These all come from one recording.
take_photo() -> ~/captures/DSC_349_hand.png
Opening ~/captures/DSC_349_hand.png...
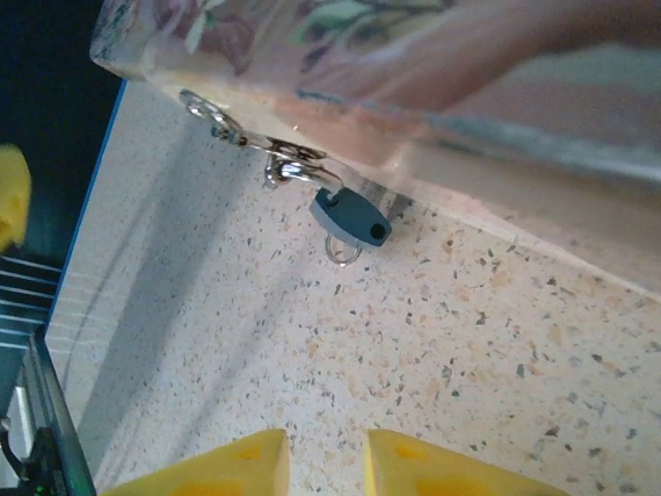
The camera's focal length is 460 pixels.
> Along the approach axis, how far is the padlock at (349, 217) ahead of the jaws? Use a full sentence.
Along where the gripper points, the separation between its tips and the padlock at (349, 217) is 0.07 m.
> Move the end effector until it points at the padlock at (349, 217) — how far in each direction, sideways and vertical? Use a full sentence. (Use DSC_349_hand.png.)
In its own frame, the gripper should go toward the padlock at (349, 217) by 0.01 m right and 0.03 m up.
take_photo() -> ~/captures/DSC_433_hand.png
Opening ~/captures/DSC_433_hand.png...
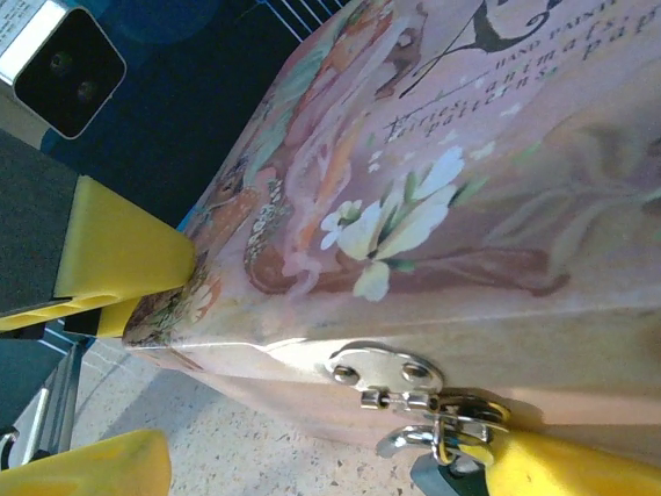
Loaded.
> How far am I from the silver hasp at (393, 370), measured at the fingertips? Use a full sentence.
The straight-line distance between the gripper tips and the silver hasp at (393, 370) is 0.03 m.
